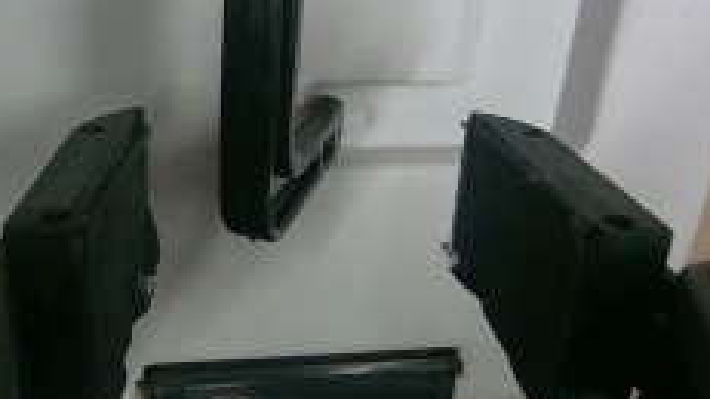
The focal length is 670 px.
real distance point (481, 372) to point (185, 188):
8.1 cm
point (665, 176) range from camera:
15.6 cm
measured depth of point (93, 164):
8.0 cm
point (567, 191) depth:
8.3 cm
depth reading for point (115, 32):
11.0 cm
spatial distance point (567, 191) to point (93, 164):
5.7 cm
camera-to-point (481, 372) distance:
16.1 cm
